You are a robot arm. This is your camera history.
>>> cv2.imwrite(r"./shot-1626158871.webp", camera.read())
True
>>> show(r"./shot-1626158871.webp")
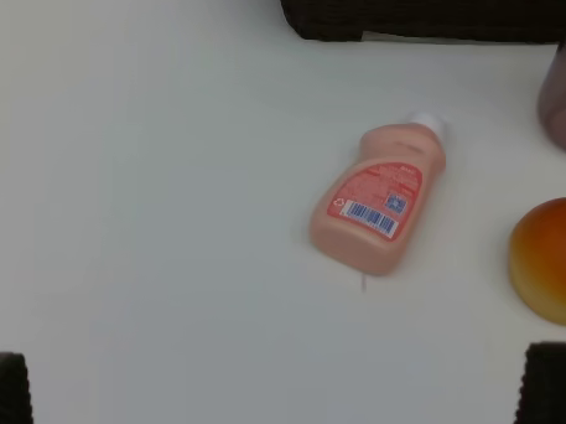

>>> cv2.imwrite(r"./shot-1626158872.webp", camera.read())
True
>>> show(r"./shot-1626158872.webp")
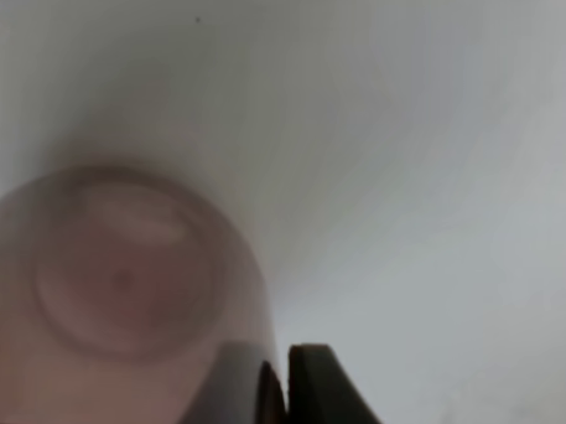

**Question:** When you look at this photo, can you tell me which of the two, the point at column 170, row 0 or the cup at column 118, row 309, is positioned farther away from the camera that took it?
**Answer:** the cup at column 118, row 309

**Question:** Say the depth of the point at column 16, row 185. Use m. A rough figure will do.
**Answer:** 0.15 meters

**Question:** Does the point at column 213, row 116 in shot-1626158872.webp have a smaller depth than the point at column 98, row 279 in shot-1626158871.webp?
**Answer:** yes

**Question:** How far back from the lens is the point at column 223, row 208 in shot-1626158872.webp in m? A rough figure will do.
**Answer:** 0.15 meters

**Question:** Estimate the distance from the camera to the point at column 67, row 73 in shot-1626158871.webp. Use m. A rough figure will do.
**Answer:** 0.51 meters

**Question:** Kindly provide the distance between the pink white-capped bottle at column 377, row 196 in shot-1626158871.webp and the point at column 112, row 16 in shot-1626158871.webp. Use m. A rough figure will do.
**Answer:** 0.25 meters

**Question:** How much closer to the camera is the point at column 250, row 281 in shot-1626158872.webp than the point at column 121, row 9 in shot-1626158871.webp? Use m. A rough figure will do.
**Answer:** 0.39 meters

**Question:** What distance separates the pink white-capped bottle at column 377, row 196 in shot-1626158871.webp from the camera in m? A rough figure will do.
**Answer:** 0.43 meters

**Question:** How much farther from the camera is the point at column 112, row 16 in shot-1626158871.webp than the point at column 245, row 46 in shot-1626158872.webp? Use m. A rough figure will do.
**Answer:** 0.41 meters

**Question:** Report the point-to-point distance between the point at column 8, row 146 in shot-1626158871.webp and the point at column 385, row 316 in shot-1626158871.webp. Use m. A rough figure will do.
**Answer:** 0.26 meters

